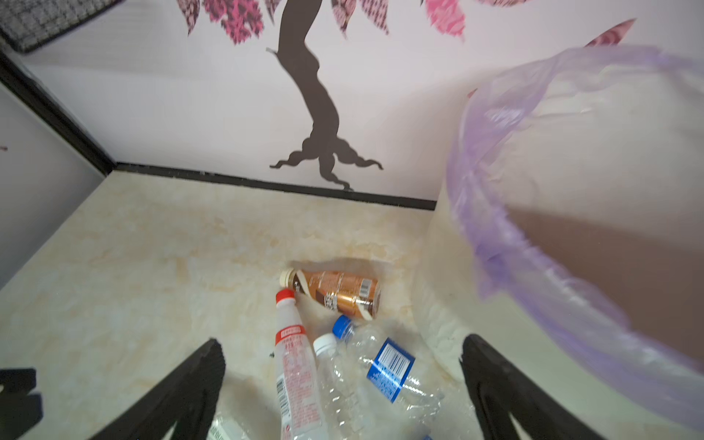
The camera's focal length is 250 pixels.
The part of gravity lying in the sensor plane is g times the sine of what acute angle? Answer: 34 degrees
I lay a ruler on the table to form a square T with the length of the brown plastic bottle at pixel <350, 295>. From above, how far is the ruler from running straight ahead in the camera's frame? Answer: 17 degrees
